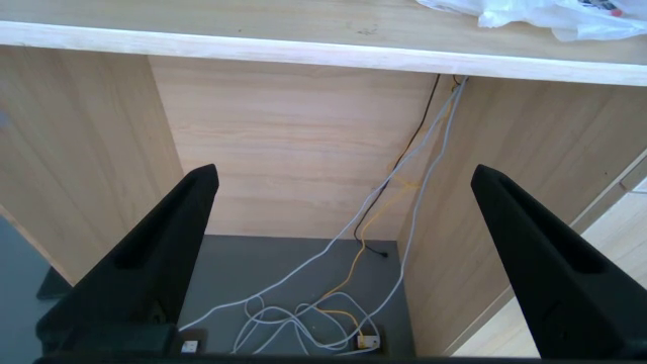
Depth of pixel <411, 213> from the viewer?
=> 1125 mm
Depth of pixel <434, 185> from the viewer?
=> 956 mm
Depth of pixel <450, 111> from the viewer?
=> 839 mm
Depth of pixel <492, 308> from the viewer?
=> 665 mm
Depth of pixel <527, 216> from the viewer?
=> 102 mm
